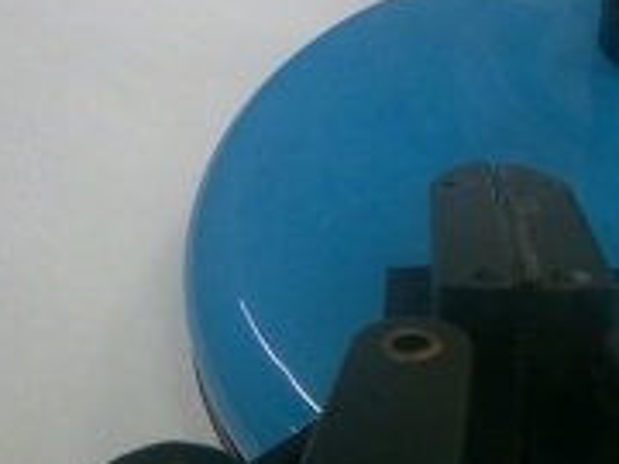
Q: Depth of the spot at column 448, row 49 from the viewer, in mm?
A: approximately 145 millimeters
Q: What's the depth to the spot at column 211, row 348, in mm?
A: approximately 122 millimeters
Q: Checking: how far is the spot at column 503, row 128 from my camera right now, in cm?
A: approximately 13.1 centimeters
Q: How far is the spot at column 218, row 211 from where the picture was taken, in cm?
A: approximately 13.4 centimeters
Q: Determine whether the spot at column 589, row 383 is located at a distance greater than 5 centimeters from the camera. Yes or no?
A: yes
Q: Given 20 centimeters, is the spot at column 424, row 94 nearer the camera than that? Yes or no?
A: yes
